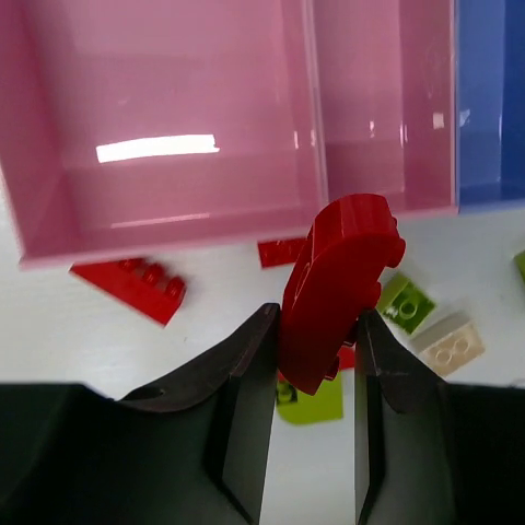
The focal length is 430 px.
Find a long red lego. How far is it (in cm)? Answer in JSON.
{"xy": [353, 241], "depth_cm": 11.6}
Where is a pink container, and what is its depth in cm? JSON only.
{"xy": [159, 125], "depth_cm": 26.1}
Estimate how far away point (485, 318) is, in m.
0.346
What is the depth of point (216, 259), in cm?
29.2
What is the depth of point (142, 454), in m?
0.049
